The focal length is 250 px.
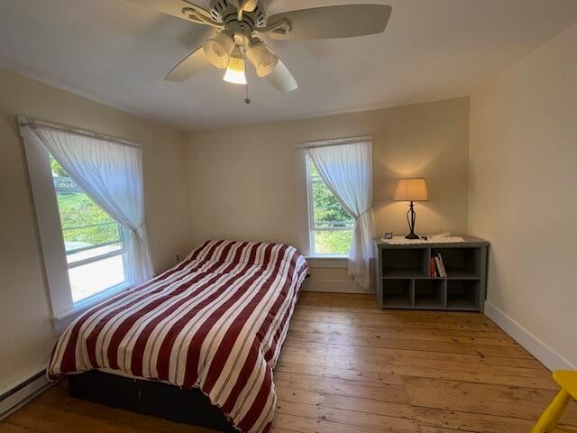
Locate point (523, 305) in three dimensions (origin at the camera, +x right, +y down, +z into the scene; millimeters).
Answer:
(1864, 705, 1949)

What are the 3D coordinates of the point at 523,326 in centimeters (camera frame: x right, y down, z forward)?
(187, 87, 196)

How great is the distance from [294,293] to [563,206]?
2069 millimetres

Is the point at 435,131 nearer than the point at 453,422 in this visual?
No

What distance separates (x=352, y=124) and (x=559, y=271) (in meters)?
2.16

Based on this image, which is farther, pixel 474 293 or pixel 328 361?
pixel 474 293

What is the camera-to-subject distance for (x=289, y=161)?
3.08m

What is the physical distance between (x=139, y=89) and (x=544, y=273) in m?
3.41

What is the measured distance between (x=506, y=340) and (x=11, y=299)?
12.1ft

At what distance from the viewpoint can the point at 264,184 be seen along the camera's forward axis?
3.20 metres

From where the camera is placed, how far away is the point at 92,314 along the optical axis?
1666 millimetres

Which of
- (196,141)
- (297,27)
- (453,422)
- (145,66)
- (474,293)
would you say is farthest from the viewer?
(196,141)

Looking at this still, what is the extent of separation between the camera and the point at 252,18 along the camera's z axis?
112 centimetres

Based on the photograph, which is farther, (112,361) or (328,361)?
(328,361)

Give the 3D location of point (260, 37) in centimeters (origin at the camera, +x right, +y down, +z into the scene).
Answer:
(-17, -105, 144)

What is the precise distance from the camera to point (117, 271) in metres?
2.46

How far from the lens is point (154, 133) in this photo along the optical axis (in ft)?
9.48

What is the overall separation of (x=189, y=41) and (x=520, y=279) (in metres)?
2.95

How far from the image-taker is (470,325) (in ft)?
7.43

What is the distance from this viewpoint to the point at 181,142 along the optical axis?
3.36 meters

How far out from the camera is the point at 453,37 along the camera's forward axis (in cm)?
153

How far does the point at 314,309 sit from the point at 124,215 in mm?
2164

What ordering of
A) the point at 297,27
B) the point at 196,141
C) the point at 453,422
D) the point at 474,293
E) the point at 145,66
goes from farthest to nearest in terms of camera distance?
the point at 196,141, the point at 474,293, the point at 145,66, the point at 453,422, the point at 297,27
